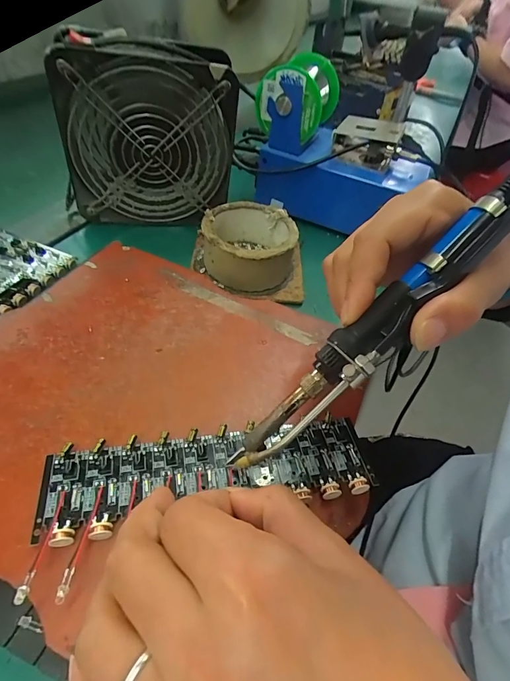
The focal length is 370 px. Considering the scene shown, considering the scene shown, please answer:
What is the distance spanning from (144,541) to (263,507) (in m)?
0.047

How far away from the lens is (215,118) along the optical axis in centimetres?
33.6

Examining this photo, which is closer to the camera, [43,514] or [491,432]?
[43,514]

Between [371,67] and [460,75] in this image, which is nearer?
[371,67]

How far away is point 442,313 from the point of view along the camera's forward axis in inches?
6.68

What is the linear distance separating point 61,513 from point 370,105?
2.099 feet

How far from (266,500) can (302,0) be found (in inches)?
27.75

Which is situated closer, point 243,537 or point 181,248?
point 243,537

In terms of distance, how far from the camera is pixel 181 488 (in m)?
0.184

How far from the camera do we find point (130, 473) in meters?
0.187

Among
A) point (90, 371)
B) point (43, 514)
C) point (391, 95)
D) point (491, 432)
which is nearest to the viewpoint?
point (43, 514)

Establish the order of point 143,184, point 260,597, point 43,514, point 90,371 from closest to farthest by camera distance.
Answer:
point 260,597
point 43,514
point 90,371
point 143,184

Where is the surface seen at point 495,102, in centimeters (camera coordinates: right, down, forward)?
(71.4, -70.6, 111.3)

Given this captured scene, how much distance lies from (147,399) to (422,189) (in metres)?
0.191

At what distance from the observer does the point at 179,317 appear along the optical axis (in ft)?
0.879

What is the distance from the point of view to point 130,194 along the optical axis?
369 mm

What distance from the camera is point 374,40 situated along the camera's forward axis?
1.880 ft

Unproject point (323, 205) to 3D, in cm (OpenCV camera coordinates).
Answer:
(8.3, -16.2, 45.2)

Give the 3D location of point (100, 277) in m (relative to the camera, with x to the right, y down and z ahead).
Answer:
(-0.117, -0.048, 0.285)

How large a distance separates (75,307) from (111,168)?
16.1 centimetres

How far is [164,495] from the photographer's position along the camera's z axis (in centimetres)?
16.7

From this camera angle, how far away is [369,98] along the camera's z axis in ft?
1.852

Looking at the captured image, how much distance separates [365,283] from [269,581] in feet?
0.436
